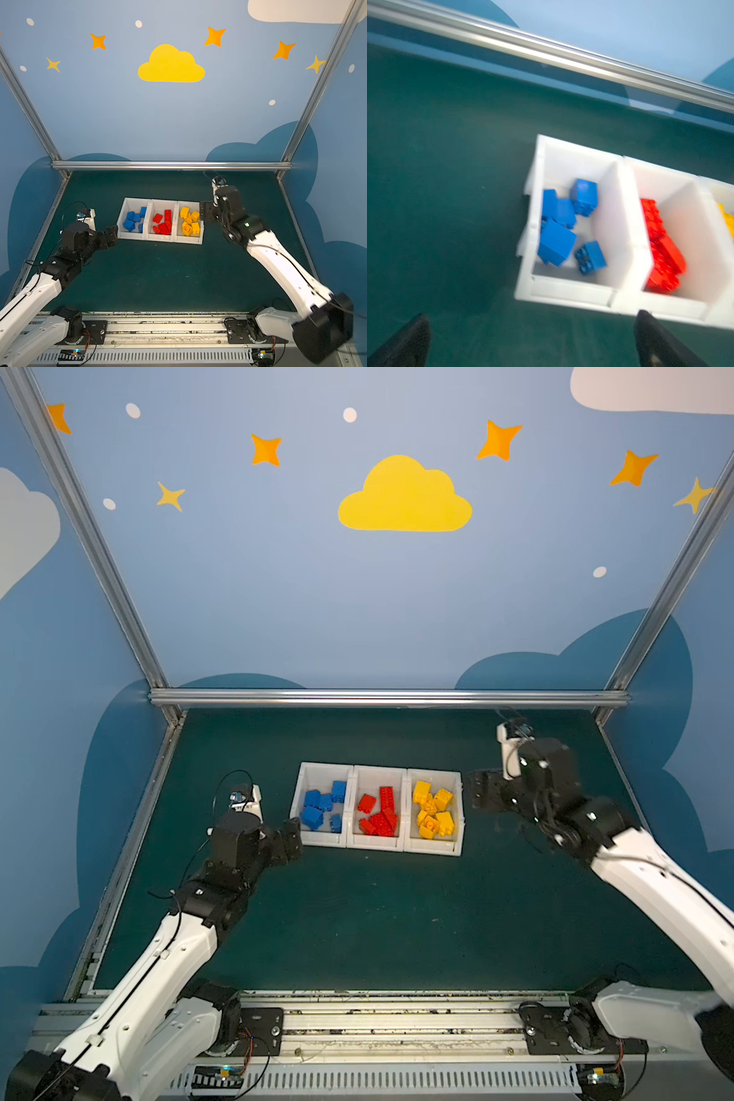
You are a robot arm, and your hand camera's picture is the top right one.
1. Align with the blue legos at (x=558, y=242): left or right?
Right
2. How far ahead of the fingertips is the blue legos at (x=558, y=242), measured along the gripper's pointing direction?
Roughly 118 millimetres
